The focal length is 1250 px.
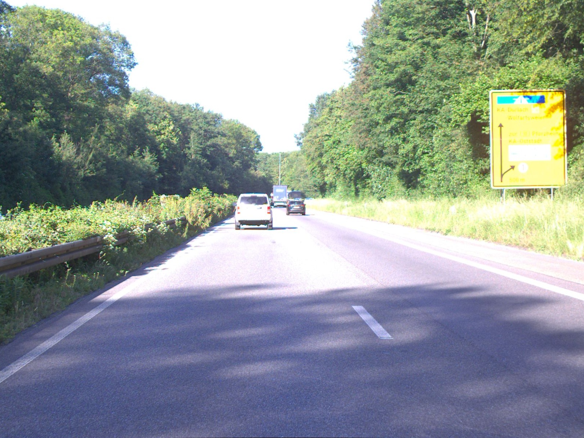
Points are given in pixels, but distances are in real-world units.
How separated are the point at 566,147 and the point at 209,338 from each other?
4004 cm

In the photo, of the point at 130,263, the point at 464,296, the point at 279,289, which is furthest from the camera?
the point at 130,263

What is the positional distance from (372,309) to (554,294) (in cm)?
434

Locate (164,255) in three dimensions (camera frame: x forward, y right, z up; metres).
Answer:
(31.27, -3.20, -0.91)

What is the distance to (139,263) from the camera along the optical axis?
2568cm

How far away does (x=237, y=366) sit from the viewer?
453 inches

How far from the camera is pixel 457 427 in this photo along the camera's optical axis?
27.7ft

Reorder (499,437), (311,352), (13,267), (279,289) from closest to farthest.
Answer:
(499,437) < (311,352) < (13,267) < (279,289)

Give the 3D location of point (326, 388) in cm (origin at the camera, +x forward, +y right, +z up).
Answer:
(1016, 28, -137)

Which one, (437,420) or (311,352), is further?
(311,352)

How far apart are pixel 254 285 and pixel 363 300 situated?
139 inches

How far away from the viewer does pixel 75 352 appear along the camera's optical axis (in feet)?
40.6

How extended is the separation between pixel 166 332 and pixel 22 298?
2.30m

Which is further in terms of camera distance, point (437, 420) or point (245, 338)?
point (245, 338)

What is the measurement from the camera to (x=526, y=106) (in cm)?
5164

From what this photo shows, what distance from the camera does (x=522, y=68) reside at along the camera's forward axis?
225ft

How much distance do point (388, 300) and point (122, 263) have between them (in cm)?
767

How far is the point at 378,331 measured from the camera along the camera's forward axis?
14528 mm

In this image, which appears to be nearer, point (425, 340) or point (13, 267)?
point (425, 340)

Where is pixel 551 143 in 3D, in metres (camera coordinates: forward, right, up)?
(51.67, 10.69, 3.10)

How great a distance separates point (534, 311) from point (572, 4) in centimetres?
2555

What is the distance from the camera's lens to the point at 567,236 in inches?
1378

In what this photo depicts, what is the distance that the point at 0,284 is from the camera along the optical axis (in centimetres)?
1491
